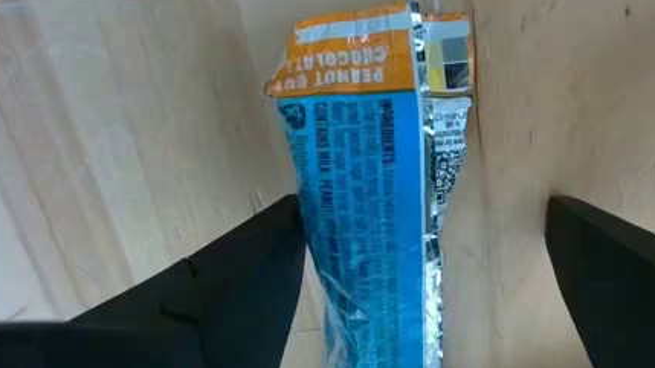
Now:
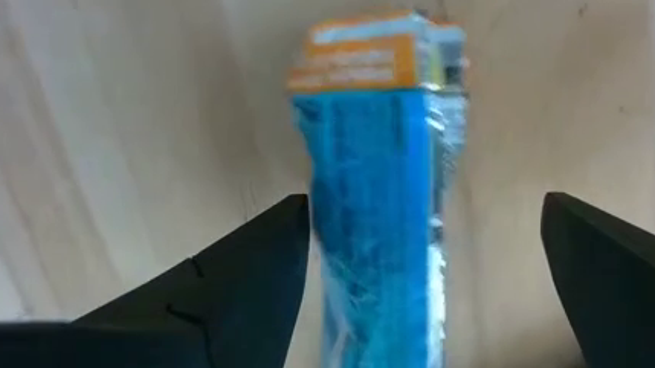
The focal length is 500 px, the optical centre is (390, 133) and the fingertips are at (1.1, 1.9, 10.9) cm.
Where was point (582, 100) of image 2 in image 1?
[623, 110]
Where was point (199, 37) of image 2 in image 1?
[208, 24]
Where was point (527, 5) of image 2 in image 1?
[566, 1]
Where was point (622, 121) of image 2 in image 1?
out of view
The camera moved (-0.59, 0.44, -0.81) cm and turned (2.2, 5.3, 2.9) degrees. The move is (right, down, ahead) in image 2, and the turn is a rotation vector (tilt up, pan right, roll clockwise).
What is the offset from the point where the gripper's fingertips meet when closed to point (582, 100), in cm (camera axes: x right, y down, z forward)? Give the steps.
Match in image 1: (623, 110)
Lens distortion: small
Without the rotation = (623, 110) rotated by (-2.2, -5.3, -2.9) degrees = (568, 120)
Parallax in y = 120 - 100 = 20 px
Pixels from centre = 120 - 133 = -13 px
Depth = (focal length · move down - pixels from centre · move ahead) / parallax = (500 · 0.44 - (-13) · (-0.81)) / 20 = (220 - 10.53) / 20 = 209.47 / 20 = 10.5 cm
Right of the camera = (x - centre x) · depth / focal length = (582 - 390) · 10.5 / 500 = 4.0 cm
Down from the camera = (y - centre y) · depth / focal length = (100 - 133) · 10.5 / 500 = -0.7 cm
From the fingertips = (right, down, depth) - fingertips = (4.0, -0.7, 10.5) - (1.1, 1.9, 10.9) = (2.9, -2.6, -0.4) cm
Between the fingers? no
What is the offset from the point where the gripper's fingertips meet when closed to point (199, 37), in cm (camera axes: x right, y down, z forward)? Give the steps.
Match in image 1: (208, 24)
Lens distortion: small
Without the rotation = (208, 24) rotated by (-2.2, -5.3, -2.9) degrees = (150, 51)
Parallax in x = 150 - 199 = -49 px
Pixels from centre = 150 - 390 = -240 px
Depth = (focal length · move right - pixels from centre · move ahead) / parallax = (500 · (-0.59) - (-240) · (-0.81)) / (-49) = (-295 - 194.4) / (-49) = -489.4 / (-49) = 10.0 cm
Right of the camera = (x - centre x) · depth / focal length = (199 - 390) · 10.0 / 500 = -3.8 cm
Down from the camera = (y - centre y) · depth / focal length = (37 - 133) · 10.0 / 500 = -1.9 cm
From the fingertips = (right, down, depth) - fingertips = (-3.8, -1.9, 10.0) - (1.1, 1.9, 10.9) = (-4.9, -3.8, -0.9) cm
Between the fingers? no
